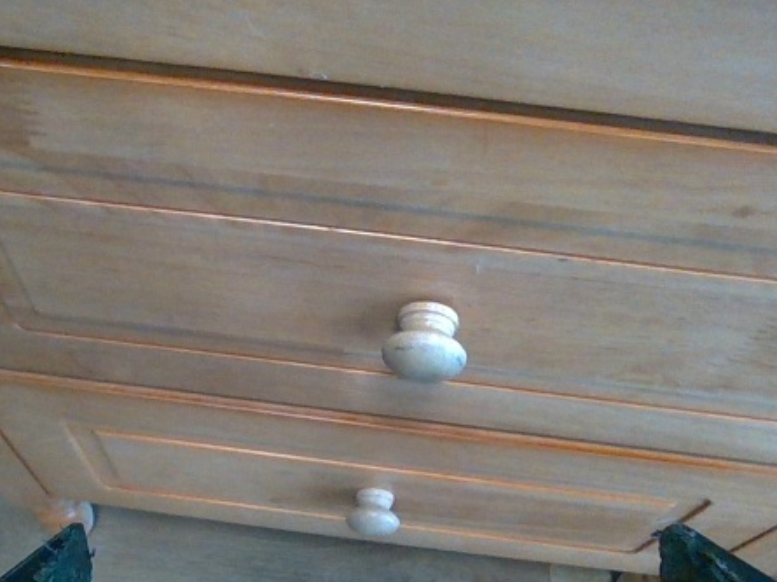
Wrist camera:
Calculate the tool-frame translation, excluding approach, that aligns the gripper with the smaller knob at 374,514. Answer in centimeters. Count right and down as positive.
2.4, 14.9
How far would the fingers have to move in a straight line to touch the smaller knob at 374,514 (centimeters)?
23.6
